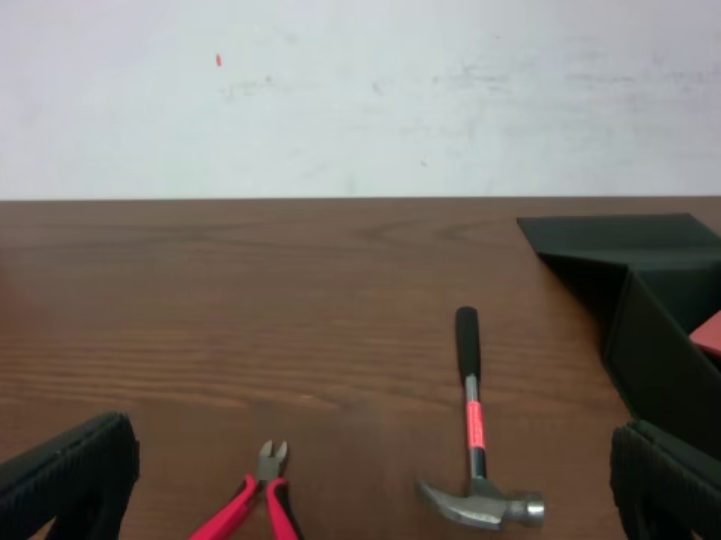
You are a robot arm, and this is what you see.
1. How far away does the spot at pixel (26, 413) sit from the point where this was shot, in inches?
13.1 in
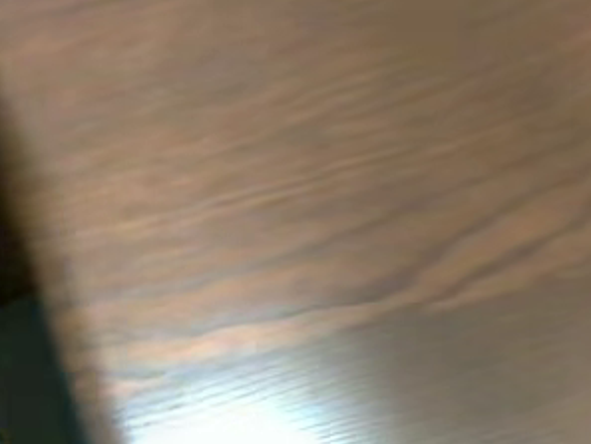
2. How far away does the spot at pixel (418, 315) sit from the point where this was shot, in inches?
13.5 in
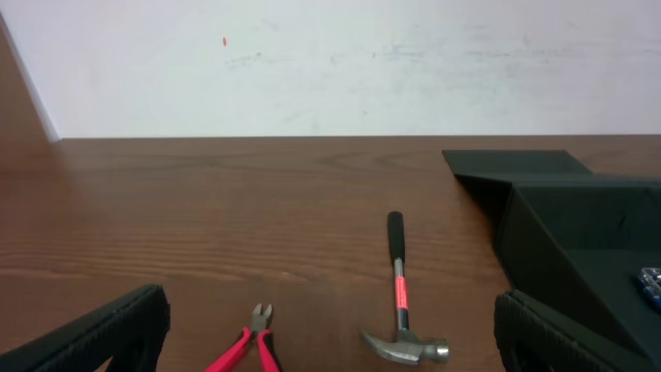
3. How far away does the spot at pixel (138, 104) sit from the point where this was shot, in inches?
23.7 in
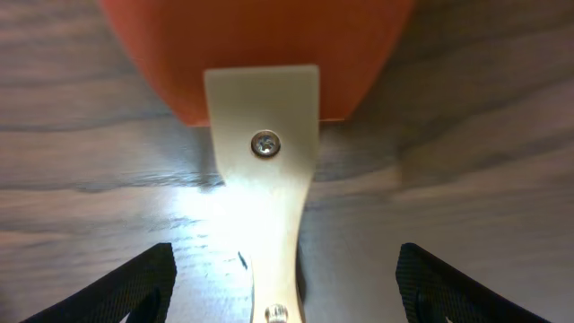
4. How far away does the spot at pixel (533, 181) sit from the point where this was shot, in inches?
4.7 in
